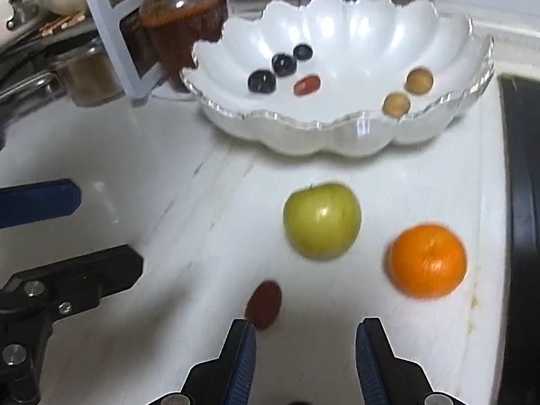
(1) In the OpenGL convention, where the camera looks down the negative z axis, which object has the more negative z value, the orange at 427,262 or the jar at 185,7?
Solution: The jar
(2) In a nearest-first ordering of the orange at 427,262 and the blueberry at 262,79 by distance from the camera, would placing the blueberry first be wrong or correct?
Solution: Wrong
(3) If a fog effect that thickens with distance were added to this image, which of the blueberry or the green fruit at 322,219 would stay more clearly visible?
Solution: The green fruit
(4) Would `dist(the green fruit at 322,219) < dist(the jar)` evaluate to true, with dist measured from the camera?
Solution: Yes
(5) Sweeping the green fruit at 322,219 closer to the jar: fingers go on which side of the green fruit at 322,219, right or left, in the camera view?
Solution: Right
